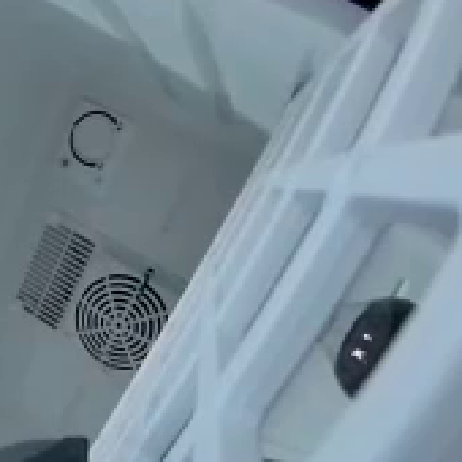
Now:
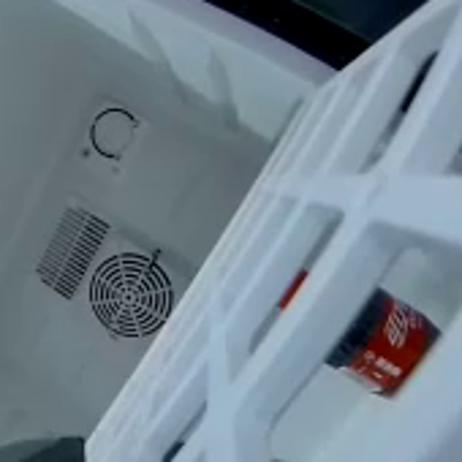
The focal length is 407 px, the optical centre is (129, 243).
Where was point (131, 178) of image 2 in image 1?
[116, 188]
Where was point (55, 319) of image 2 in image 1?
[41, 351]
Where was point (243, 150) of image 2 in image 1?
[239, 148]
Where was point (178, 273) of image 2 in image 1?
[171, 293]
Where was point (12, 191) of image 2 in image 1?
out of view
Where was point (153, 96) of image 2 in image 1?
[136, 94]
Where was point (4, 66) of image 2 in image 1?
out of view
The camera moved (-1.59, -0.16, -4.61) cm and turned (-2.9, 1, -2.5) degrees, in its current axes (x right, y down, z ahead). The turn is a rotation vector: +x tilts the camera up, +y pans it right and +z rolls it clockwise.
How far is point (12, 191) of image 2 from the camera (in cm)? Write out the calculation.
Same point in image 1: out of view, so can't triangulate
Depth ≈ 36.2 cm
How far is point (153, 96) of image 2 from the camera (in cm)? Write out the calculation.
Same point in image 1: (136, 94)
Lens distortion: small
Without the rotation = (136, 94) rotated by (2.9, -1, 2.5) degrees = (136, 71)
Shift in y = 71 − 96 = -25 px
Pixels from centre = 71 − 243 = -172 px
Depth = (focal length × move down − pixels from centre × move ahead) ÷ shift = (407 × (-0.16) − (-172) × (-4.61)) ÷ (-25) = (-65.12 − 792.92) ÷ (-25) = -858.04 ÷ (-25) = 34.3 cm
